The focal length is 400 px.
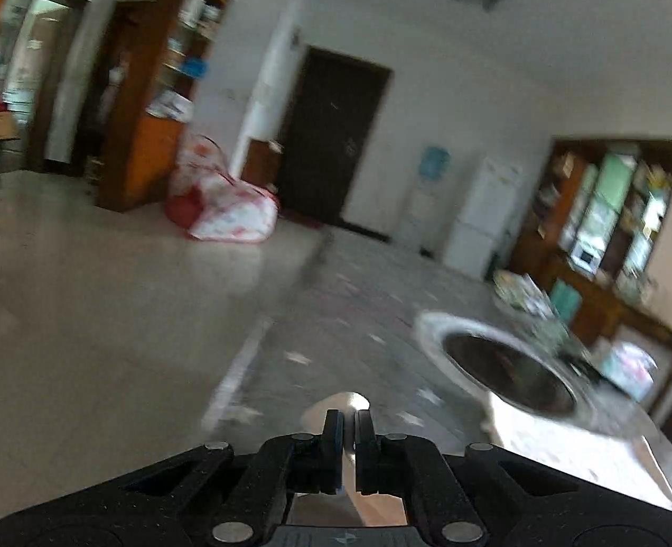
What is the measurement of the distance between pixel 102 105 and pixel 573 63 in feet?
14.947

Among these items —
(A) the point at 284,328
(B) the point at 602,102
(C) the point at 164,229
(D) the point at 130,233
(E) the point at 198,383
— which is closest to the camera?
(A) the point at 284,328

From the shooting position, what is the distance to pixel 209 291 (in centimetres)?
209.9

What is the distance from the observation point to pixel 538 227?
13.221 ft

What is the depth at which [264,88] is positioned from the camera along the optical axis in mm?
3481

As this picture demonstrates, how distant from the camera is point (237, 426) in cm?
25.7

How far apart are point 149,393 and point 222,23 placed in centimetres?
343.1

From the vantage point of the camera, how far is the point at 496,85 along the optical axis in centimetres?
388.7

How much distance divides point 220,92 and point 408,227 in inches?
97.78

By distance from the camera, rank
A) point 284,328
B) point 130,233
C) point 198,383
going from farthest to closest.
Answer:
point 130,233
point 198,383
point 284,328

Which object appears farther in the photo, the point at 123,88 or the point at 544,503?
the point at 123,88

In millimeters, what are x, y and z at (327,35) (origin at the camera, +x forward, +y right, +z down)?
(3879, -112, -2719)

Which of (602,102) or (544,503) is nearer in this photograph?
(544,503)

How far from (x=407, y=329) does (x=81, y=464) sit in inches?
37.77

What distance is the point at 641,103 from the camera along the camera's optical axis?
2.472m

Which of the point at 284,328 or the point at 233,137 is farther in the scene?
the point at 233,137

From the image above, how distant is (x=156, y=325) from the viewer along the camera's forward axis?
5.308ft

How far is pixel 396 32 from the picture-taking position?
382.1cm

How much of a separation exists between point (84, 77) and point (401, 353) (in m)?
4.468

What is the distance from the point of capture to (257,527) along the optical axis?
5.6 centimetres

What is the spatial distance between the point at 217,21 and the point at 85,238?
233.9 cm

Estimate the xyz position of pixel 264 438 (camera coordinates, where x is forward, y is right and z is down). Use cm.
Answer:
(25.4, -5.1, 11.4)

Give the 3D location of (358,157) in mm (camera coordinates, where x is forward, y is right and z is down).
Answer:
(4344, 247, -1321)
